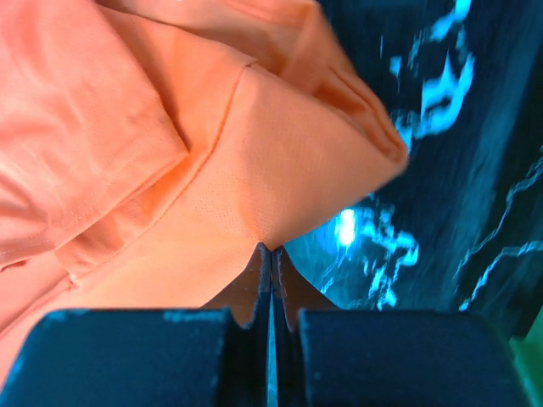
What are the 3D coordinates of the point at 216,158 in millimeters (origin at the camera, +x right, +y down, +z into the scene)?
(-25, -21, 144)

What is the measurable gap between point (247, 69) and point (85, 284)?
156mm

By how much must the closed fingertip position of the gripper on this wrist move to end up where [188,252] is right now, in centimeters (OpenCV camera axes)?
(-4.2, 0.3, 1.8)

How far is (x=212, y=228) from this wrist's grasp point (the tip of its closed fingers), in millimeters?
30

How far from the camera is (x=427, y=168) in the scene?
14.3 cm

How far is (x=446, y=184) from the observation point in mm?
143

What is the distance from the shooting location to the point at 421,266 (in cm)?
16.5

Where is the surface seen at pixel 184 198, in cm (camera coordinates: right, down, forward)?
(-4.3, -0.4, 15.7)

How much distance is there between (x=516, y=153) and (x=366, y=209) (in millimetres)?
64

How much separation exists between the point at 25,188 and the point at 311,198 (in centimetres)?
16.4

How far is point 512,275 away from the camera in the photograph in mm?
154

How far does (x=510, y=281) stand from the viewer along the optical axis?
15.5cm

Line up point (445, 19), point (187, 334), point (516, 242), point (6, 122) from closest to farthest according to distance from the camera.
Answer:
1. point (187, 334)
2. point (445, 19)
3. point (516, 242)
4. point (6, 122)

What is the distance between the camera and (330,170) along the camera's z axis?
0.132 meters

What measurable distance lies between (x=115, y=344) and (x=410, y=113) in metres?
0.135

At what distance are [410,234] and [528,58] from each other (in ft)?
0.269

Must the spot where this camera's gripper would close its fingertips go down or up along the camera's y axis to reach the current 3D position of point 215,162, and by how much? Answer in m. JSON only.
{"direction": "up", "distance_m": 0.039}

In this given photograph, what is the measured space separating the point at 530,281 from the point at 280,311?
5.47 inches

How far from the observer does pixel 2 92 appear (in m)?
0.169

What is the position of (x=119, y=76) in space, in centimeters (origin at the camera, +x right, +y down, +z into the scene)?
(-7.0, -5.8, 14.7)

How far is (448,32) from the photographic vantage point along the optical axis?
119 millimetres

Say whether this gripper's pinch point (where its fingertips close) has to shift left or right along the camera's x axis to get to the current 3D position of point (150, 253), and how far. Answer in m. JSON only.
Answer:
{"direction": "left", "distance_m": 0.064}

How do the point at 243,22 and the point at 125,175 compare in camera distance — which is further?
the point at 125,175

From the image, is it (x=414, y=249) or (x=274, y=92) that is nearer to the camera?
(x=274, y=92)

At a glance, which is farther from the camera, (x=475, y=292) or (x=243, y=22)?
(x=475, y=292)

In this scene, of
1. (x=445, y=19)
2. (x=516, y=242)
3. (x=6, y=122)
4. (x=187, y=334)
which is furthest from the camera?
(x=6, y=122)

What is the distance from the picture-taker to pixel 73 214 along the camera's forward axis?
17.8cm
